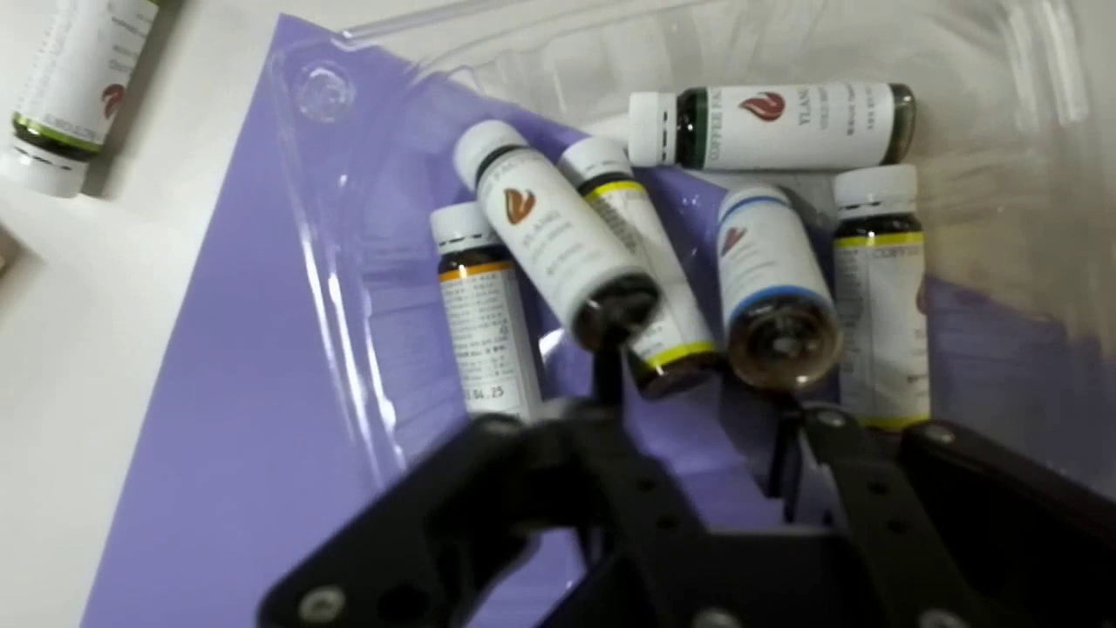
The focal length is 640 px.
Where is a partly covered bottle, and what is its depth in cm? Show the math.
Location: (831, 125)
Endpoints: (630, 126), (914, 126)
Apparent span = 914 - 630 = 284 px
Actual span ≈ 7.9 cm
Distance = focal length · actual span / apparent span = 640 · 7.9 / 284 = 17.8 cm
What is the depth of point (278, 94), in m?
0.22
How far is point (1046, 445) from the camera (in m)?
0.21
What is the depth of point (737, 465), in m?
0.22
